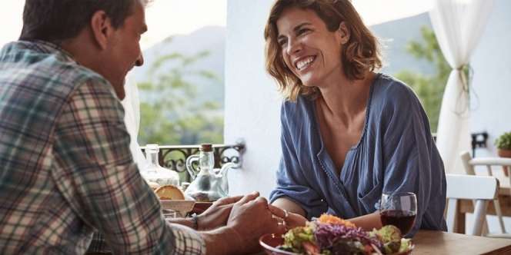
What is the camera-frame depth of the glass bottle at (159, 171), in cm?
220.7
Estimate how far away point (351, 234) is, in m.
1.358
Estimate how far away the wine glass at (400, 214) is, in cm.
154.4
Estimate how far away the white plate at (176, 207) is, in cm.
189.6
